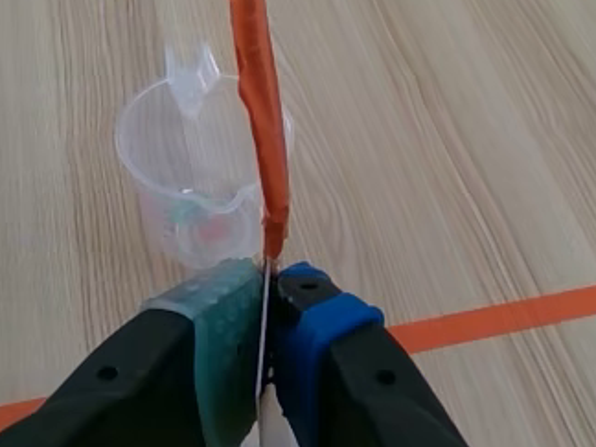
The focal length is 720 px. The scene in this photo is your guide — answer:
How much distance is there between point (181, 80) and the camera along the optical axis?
0.426 m

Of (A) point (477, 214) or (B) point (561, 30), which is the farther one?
(B) point (561, 30)

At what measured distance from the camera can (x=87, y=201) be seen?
1.563ft

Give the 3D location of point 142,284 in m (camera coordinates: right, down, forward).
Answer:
(-0.094, 0.037, 0.441)

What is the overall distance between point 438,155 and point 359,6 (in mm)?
168

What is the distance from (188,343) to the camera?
9.8 centimetres

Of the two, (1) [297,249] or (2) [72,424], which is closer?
(2) [72,424]

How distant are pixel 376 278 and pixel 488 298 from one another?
0.235 feet

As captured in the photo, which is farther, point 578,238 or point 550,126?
point 550,126

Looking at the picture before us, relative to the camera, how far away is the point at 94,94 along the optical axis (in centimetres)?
53.2

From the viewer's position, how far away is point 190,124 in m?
0.423

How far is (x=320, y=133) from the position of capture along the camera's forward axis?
0.522 meters

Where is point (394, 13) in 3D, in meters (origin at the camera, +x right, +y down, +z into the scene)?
(0.080, -0.172, 0.604)

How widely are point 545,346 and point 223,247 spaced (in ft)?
0.665

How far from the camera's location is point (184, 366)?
9.6 centimetres

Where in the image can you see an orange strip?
(249,34)

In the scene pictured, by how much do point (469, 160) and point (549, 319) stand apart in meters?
0.132

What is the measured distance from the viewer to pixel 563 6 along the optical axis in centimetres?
62.3
